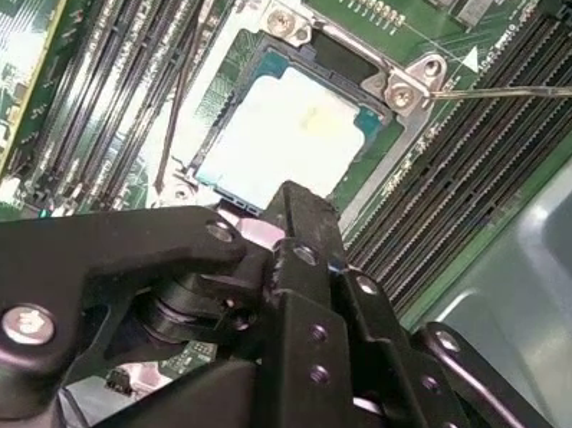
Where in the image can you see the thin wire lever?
(520, 91)

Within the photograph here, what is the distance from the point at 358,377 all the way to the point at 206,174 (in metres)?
0.118

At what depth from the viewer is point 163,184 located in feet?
0.691

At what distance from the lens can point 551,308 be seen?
18.8cm

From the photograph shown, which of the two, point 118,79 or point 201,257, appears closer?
point 201,257

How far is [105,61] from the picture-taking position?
0.622 ft

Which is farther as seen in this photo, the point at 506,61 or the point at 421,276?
the point at 421,276

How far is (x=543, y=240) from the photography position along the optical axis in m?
0.210

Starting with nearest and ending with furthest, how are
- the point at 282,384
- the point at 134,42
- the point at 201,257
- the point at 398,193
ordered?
the point at 282,384, the point at 201,257, the point at 134,42, the point at 398,193

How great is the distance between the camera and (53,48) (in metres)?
0.162

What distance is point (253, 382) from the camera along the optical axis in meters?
0.082

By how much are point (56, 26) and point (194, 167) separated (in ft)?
0.223

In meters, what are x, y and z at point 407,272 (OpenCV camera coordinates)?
(0.049, 0.024, 0.231)

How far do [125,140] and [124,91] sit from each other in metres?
0.018

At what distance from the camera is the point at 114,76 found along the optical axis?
7.56 inches

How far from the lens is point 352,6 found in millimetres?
186

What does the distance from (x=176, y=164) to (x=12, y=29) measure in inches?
2.73

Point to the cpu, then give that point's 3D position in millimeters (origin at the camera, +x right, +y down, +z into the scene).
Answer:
(283, 138), at (-1, -26, 198)

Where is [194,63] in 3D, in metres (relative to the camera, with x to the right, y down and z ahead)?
(-0.031, -0.050, 0.192)
